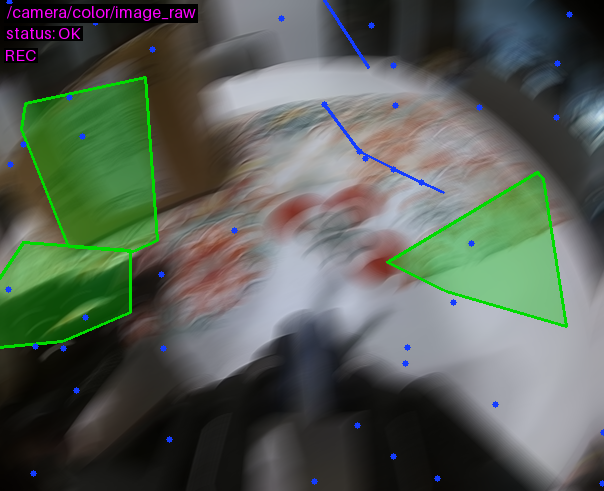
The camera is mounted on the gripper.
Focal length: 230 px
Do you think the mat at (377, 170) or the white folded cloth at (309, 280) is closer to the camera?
The white folded cloth.

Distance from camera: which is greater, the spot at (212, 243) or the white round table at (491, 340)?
The spot at (212, 243).

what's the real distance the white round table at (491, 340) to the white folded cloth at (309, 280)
Approximately 130 millimeters.

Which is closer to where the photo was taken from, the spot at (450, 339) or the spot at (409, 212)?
The spot at (450, 339).

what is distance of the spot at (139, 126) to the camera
Approximately 112 millimeters.

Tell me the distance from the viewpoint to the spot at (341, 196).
Approximately 177 millimeters.

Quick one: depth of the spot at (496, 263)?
Approximately 137 millimeters.

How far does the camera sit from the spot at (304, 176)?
Approximately 193 millimeters.

